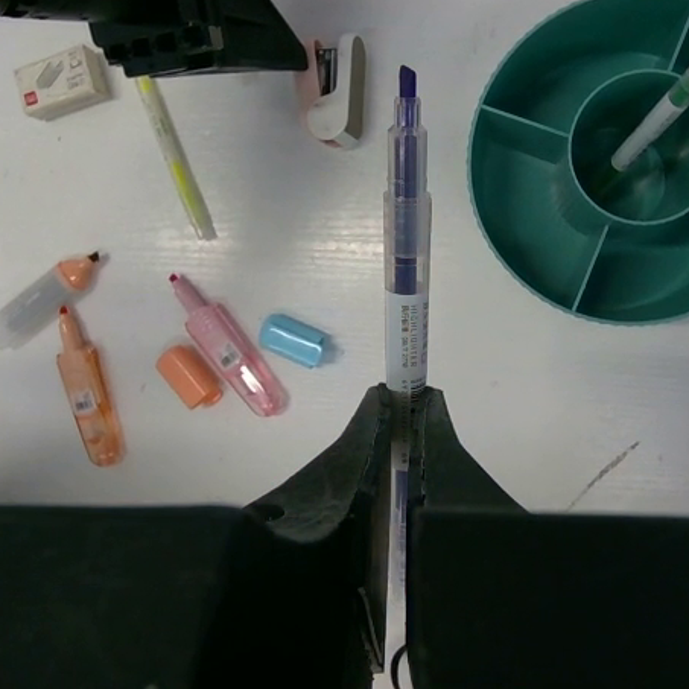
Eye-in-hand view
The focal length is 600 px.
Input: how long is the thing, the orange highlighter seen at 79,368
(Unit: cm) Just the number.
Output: 11.3
